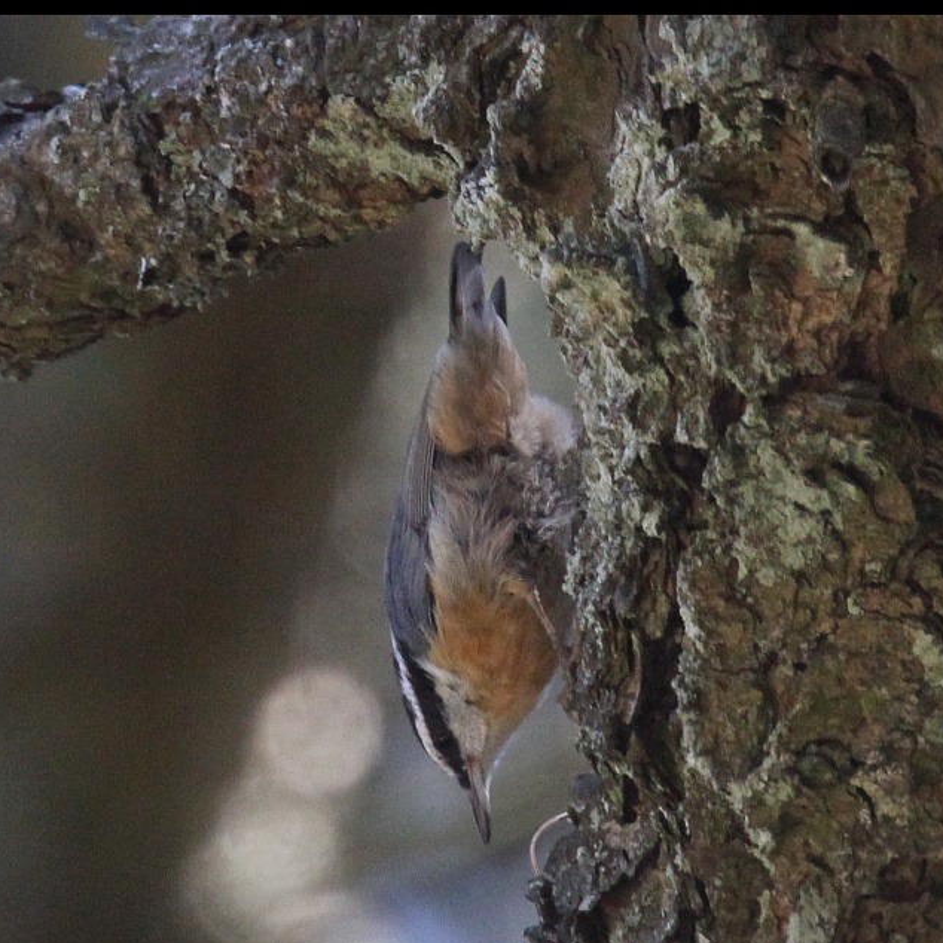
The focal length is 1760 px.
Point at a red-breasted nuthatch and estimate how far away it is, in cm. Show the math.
Pixel: (478, 542)
Edge pixels: (478, 253), (482, 838)
Apparent size = sqrt((482 - 478)**2 + (838 - 253)**2) = 585 px
Physical size ~ 11.6 cm
Distance from the camera = focal length * physical size / apparent size = 1760 * 11.6 / 585 = 34.9 cm
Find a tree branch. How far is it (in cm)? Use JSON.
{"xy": [103, 191], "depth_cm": 29.3}
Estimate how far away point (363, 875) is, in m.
0.474
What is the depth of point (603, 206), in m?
0.241
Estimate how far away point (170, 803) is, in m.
0.452
